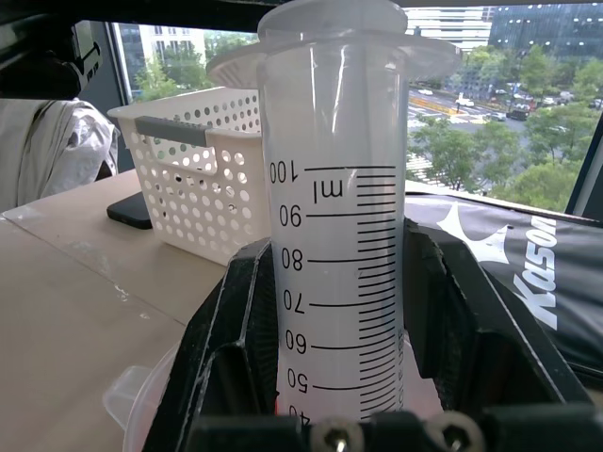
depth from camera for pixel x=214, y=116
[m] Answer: 0.397m
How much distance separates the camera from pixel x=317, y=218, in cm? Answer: 8.1cm
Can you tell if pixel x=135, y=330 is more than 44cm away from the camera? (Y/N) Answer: N
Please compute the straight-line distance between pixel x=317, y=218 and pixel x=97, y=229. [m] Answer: 0.396m
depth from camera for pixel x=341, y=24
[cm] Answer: 7.6cm
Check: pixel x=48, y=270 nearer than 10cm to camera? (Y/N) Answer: N
